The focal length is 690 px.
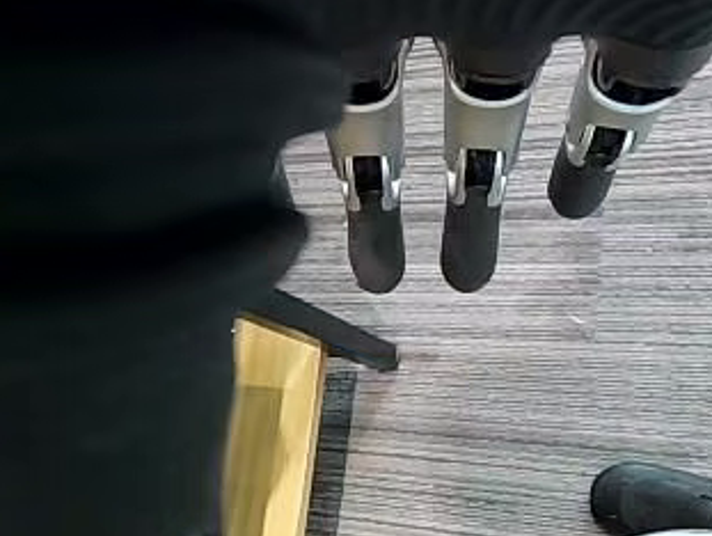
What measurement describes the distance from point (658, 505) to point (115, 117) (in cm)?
52.9

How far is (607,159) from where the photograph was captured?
165 millimetres

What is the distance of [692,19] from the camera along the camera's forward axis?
0.074 meters

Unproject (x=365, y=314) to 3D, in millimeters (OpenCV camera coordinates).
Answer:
(9, 45, 660)

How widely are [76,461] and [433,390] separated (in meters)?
0.574

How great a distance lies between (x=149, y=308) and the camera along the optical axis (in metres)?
0.051

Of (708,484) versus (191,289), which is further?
(708,484)

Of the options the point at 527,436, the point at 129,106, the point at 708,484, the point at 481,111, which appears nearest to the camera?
the point at 129,106

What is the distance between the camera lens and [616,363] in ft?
1.783

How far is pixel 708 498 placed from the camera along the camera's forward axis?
46.8 cm

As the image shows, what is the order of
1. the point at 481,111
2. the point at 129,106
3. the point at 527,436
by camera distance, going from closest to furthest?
1. the point at 129,106
2. the point at 481,111
3. the point at 527,436

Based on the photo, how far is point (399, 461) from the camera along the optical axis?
607 mm

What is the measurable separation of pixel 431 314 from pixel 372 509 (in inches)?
7.23

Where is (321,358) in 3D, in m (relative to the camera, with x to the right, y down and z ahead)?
(-0.028, 0.074, 0.568)

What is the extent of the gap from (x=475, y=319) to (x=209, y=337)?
1.857ft

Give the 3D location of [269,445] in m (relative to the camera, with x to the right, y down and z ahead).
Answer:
(-0.070, 0.143, 0.557)

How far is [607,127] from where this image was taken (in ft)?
0.476

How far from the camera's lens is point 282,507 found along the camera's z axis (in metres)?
0.543

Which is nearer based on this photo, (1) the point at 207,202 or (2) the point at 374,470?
(1) the point at 207,202

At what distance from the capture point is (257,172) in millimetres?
55

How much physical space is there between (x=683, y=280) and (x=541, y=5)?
532mm

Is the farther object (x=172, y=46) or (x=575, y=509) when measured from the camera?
(x=575, y=509)
